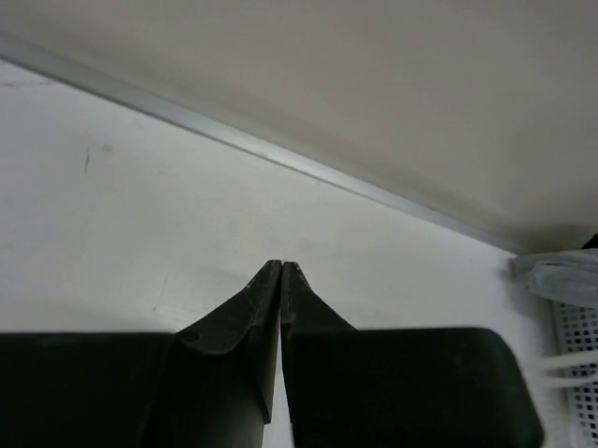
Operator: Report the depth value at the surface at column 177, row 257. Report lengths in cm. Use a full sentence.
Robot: From the viewpoint of this photo, the surface at column 177, row 257 is 31.3 cm away.
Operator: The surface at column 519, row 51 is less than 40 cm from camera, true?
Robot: yes
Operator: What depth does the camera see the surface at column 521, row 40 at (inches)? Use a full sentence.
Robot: The camera is separated from the surface at column 521, row 40 by 10.3 in.
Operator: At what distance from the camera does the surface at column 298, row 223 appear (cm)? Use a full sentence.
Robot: The surface at column 298, row 223 appears at a camera distance of 38.1 cm.
